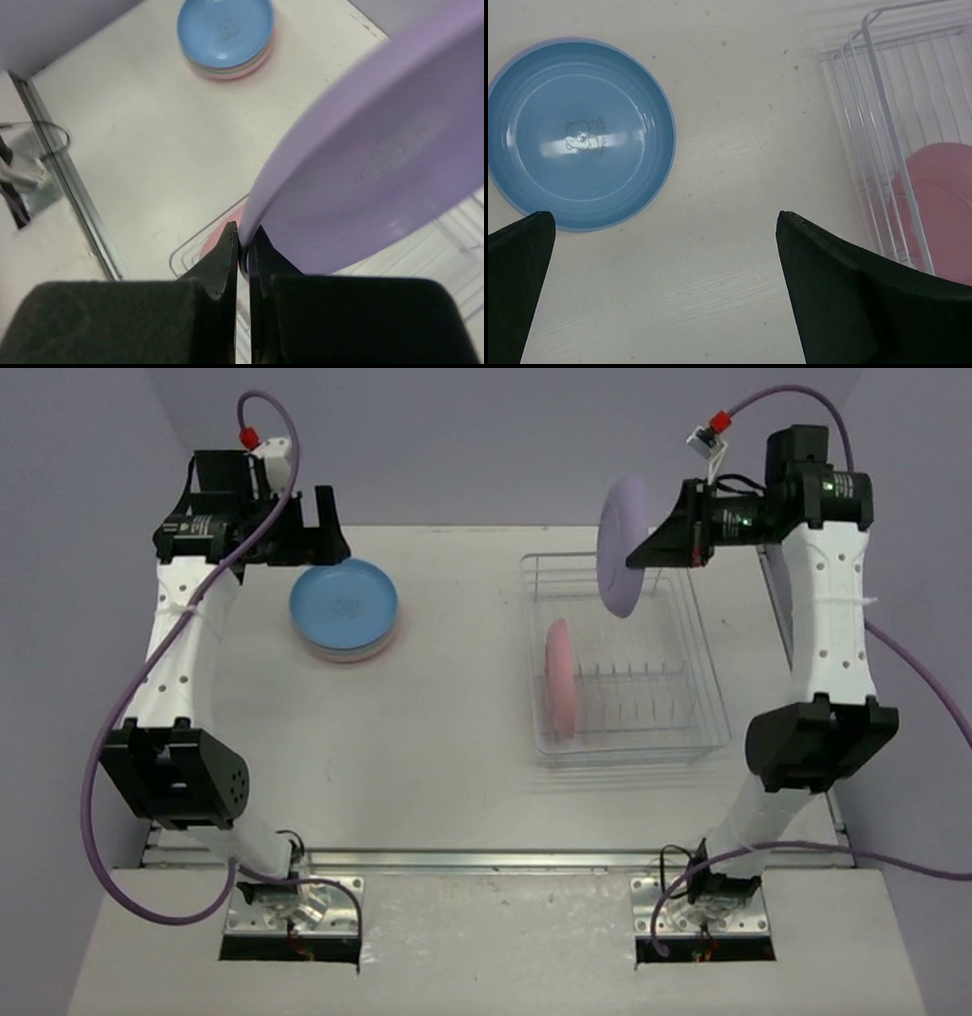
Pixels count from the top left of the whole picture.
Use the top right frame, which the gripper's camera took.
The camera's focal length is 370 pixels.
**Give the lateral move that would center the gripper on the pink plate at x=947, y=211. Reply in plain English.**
To line the gripper up with the pink plate at x=947, y=211, it needs to move 0.300m to the right.

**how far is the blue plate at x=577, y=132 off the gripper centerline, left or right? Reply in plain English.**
Seen from the wrist camera, the blue plate at x=577, y=132 is offset from the fingertips by 0.108m to the left.

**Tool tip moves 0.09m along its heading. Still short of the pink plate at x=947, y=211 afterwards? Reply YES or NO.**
YES

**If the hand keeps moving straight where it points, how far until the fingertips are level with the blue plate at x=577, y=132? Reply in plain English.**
Measured along the approach axis, the fingertips are short of the blue plate at x=577, y=132 by 0.224m.

